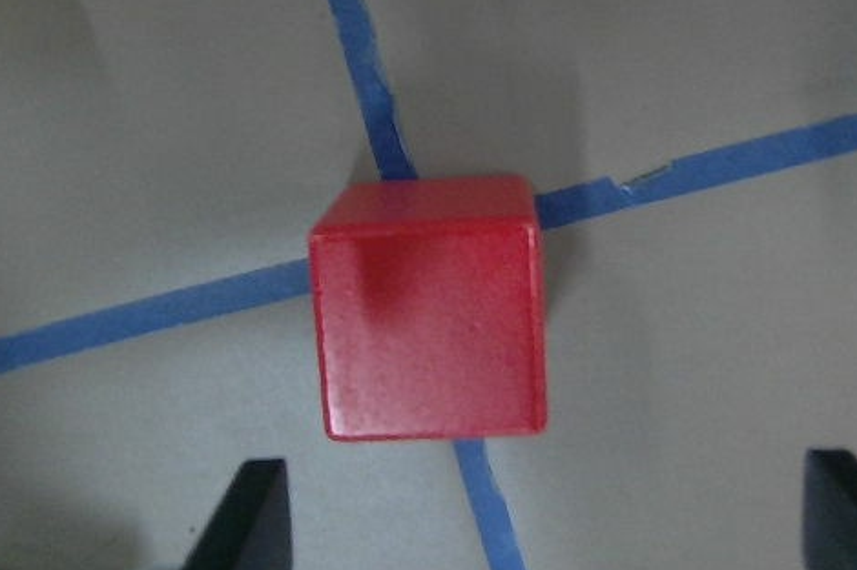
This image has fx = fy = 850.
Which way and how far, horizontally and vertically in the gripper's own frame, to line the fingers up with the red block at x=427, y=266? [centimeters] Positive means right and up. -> -2.3, 3.6
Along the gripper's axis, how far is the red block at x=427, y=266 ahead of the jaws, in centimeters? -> 2.0
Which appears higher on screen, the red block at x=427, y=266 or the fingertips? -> the red block at x=427, y=266
